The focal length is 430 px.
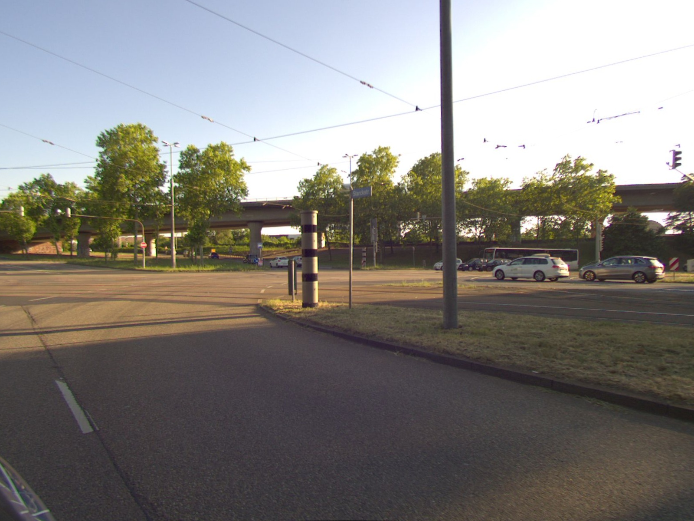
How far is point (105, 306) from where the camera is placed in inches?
503

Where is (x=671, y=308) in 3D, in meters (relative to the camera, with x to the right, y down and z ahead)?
(7.04, 1.02, 9.36)

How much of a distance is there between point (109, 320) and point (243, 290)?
314 inches

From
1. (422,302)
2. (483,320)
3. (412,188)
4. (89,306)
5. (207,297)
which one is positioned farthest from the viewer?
(412,188)

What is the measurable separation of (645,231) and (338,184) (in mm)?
52045

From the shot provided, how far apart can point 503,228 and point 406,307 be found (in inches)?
2390

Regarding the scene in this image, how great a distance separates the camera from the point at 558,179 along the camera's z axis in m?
71.7

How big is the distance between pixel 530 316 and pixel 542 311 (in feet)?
3.86

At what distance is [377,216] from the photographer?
64.5 m

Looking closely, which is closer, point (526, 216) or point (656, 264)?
point (656, 264)

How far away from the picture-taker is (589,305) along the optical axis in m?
10.2

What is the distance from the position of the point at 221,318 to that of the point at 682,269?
2568 centimetres

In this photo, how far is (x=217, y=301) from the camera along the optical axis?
13559mm

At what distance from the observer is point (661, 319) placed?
7350 mm

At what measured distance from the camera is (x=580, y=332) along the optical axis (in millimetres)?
6486

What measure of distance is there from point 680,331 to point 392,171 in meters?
60.4

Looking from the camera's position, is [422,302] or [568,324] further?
[422,302]

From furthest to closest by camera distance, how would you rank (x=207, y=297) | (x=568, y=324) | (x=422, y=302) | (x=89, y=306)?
(x=207, y=297) → (x=89, y=306) → (x=422, y=302) → (x=568, y=324)

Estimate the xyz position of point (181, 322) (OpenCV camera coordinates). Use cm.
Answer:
(-361, 131, 947)

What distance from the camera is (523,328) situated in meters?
6.81

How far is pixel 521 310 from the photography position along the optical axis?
9659 mm

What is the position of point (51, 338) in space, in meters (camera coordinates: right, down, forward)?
(-5.41, 1.39, 7.96)

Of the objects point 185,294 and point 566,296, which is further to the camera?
point 185,294
